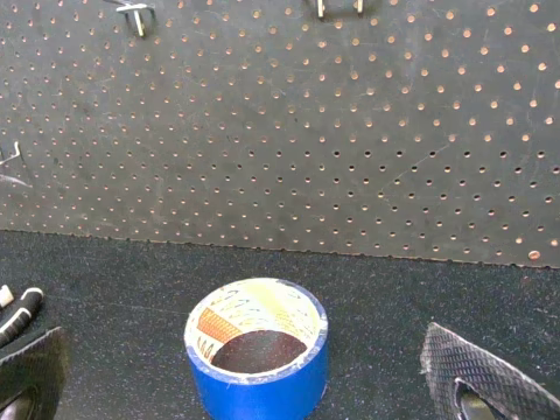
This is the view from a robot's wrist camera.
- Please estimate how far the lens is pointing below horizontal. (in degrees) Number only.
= 31
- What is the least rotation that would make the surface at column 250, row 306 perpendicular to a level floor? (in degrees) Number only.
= 5
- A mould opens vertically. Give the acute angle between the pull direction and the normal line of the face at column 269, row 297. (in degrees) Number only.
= 84
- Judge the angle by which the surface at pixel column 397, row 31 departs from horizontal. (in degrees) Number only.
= 86
